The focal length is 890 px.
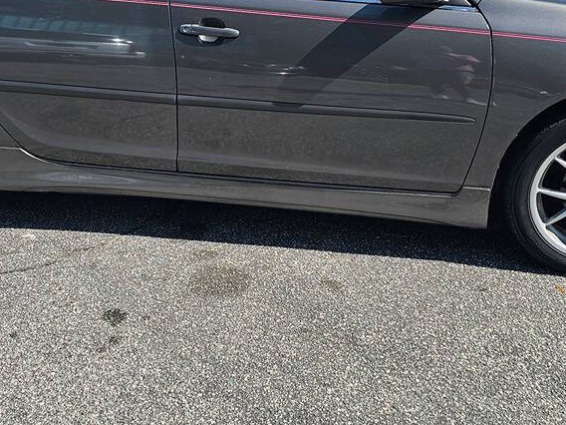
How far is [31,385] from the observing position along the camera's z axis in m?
2.94

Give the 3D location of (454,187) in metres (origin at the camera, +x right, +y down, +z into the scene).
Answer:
(0.69, -0.10, 3.63)

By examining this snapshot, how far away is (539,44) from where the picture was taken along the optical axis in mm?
3404

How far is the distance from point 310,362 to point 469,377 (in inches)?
21.3

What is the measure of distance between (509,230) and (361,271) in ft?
2.14

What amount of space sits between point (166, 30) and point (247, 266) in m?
1.02

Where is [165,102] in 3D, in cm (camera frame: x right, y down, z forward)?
(-49, -45, 370)

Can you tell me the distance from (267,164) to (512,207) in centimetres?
101

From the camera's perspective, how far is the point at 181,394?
2898mm

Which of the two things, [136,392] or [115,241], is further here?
[115,241]

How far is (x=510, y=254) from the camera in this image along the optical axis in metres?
3.86

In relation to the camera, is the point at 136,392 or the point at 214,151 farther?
the point at 214,151

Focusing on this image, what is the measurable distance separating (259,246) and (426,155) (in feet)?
2.80

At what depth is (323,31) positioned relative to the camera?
3.48 metres

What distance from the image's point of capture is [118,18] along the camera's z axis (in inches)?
143

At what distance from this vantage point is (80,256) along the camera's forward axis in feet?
12.6

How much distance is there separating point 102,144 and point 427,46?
1.43m

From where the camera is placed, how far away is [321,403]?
2.86 meters

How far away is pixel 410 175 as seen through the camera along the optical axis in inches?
143

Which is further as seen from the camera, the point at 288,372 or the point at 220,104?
the point at 220,104

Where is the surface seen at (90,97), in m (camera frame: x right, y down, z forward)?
(-0.81, -0.48, 3.76)
